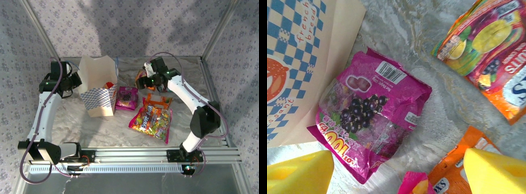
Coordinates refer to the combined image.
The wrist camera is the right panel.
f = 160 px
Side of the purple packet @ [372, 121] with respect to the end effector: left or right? Left
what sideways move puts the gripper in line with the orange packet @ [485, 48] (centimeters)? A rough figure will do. 12 centimeters right
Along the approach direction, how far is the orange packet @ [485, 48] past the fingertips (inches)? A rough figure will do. Approximately 6 inches
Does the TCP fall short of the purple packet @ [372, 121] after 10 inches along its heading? No
